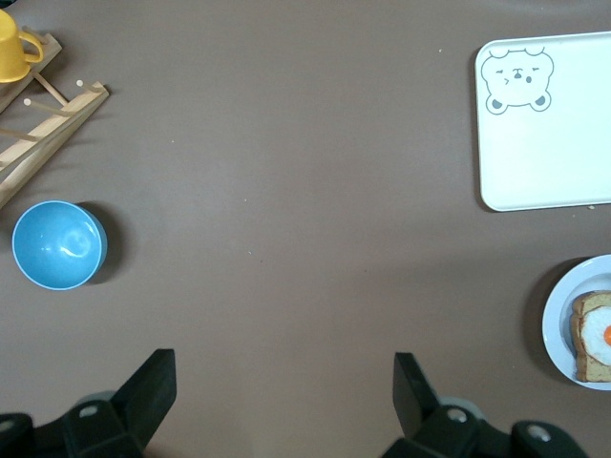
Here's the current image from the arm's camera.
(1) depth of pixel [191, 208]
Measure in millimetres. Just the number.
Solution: 598
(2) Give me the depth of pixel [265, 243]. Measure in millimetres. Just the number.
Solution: 602
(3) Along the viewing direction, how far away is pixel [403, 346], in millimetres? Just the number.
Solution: 615
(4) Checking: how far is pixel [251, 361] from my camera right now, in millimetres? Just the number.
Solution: 615
